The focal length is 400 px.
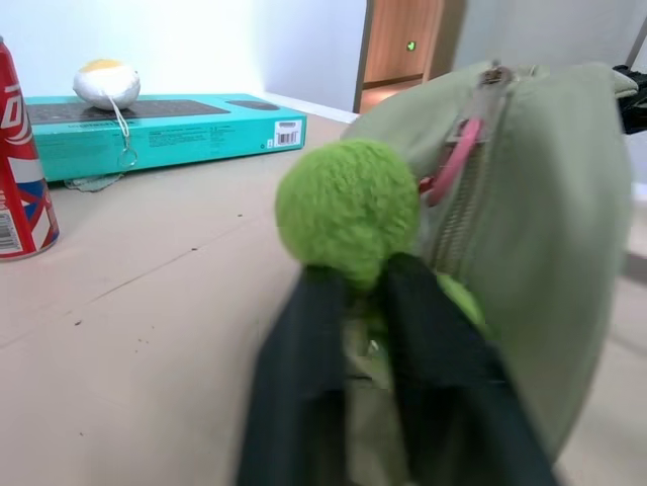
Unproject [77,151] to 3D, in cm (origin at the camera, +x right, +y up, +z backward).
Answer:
(-22.2, 8.2, -35.3)

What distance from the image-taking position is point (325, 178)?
3.40 inches

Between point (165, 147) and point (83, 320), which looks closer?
point (83, 320)

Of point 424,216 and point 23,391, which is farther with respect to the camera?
point 23,391

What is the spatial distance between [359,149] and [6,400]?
202 mm

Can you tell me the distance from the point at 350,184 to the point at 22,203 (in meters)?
0.27

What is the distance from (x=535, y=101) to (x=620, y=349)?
242mm

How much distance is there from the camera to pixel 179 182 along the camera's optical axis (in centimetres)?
41.2

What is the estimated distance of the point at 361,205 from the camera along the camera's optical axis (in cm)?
8.6

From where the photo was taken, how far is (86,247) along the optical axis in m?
0.29

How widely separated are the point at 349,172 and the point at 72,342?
203 millimetres

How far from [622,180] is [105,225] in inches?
13.37

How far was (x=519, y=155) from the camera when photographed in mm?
97

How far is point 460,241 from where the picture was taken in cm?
10.5

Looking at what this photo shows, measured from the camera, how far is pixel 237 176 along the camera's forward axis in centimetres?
44.4

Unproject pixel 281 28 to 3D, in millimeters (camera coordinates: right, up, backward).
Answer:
(-94, 462, -855)

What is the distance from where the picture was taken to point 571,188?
0.291ft

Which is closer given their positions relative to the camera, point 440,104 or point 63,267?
point 440,104

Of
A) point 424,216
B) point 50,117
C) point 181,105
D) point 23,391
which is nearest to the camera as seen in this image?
point 424,216

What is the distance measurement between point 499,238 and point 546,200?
0.046ft

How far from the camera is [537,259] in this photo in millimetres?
94

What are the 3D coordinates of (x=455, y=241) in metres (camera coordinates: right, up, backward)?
(0.034, 0.000, -0.105)

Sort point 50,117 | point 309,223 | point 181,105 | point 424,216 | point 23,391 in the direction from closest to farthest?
point 309,223 < point 424,216 < point 23,391 < point 50,117 < point 181,105
